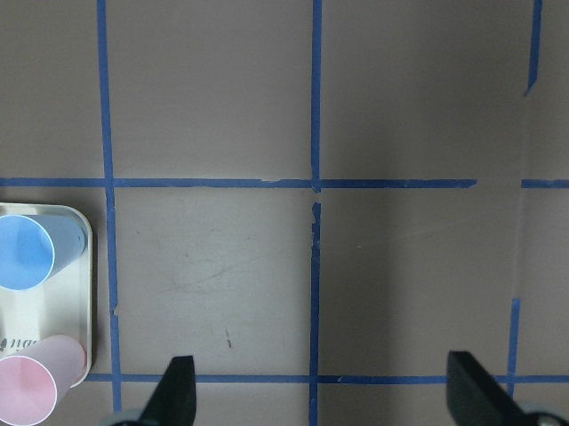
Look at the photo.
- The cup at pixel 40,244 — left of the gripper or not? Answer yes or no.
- yes
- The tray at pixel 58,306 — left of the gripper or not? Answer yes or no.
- yes
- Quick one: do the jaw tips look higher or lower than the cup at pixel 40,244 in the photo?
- lower
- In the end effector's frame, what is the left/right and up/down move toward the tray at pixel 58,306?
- 291 millimetres to the left and 91 millimetres down
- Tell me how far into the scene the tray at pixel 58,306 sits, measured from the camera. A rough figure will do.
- 496 millimetres
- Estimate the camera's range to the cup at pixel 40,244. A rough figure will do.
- 461 millimetres
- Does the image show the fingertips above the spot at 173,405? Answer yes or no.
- yes
